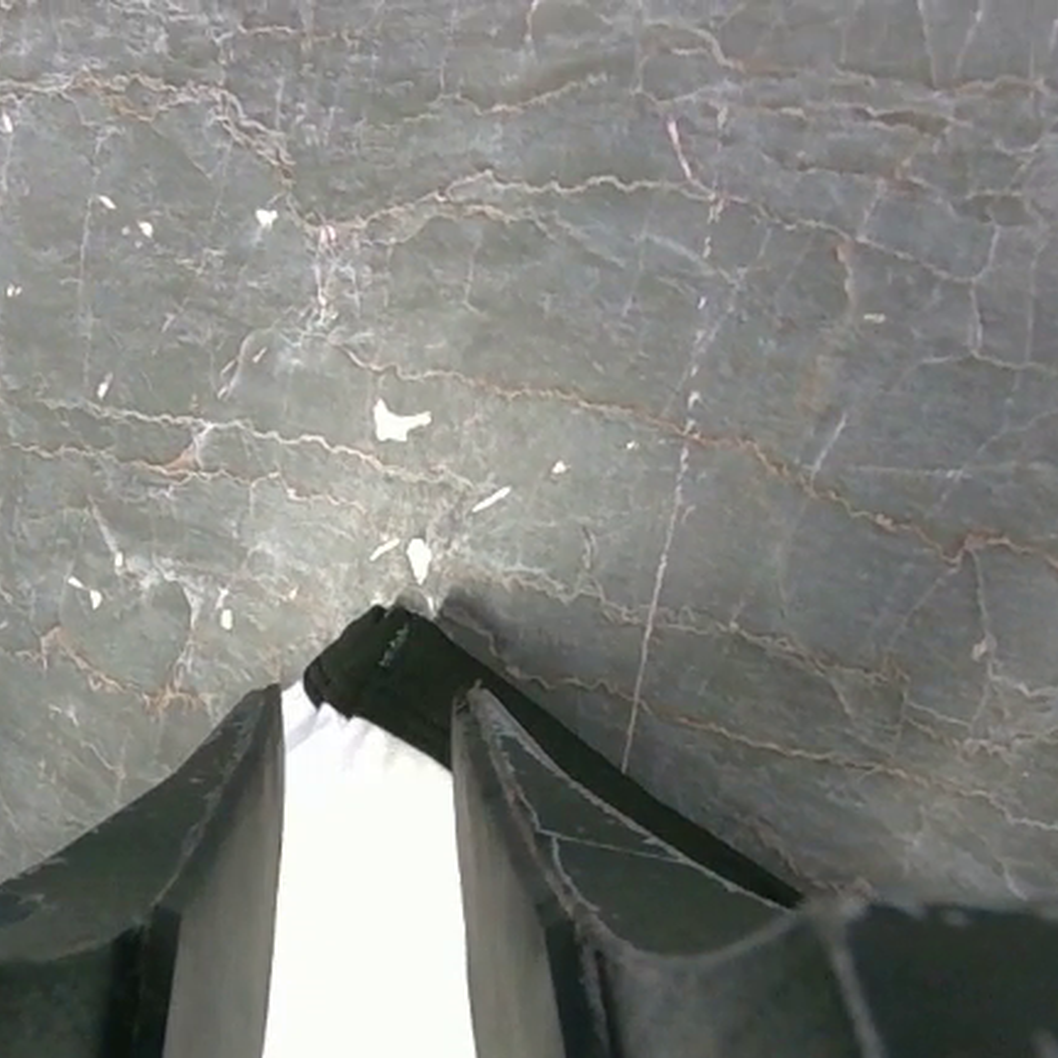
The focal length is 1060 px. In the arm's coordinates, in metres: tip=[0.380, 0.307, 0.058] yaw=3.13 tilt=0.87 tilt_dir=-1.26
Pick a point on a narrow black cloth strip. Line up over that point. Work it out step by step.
Narrow black cloth strip: at (400, 669)
Going straight down, the gripper lands at: (460, 665)
Gap right in the image ≈ -0.011 m
Gap up in the image ≈ -0.001 m
Image right, in the arm's axes = (cos(yaw), sin(yaw)) = (cos(3.13), sin(3.13)) = (-1.000, 0.012)
Image up, in the arm's axes = (-sin(yaw), cos(yaw)) = (-0.012, -1.000)
Move = gap right · image right + gap up · image up = -0.011 · (-1.000, 0.012) + (-0.001) · (-0.012, -1.000) = (0.011, 0.001) m
Goal = tip + move = (0.380, 0.307) + (0.011, 0.001) = (0.391, 0.308) m
Distance to move = √(0.011² + 0.001²) = 0.011 m
Lined up to begin with (within 0.02 m)? 0.011 < 0.02, so yes
